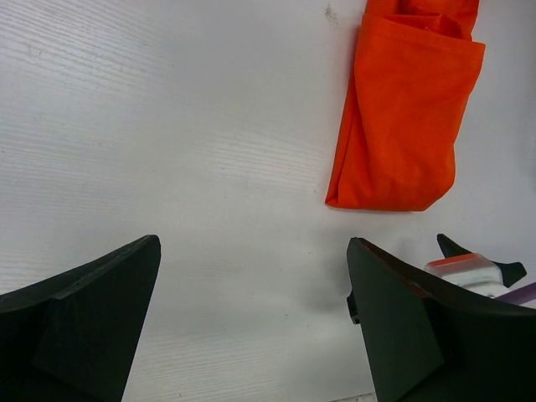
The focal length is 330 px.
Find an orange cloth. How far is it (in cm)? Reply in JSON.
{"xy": [417, 63], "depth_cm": 32.3}
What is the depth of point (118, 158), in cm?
25.8
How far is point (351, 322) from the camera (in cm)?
40.6
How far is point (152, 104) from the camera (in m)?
0.263
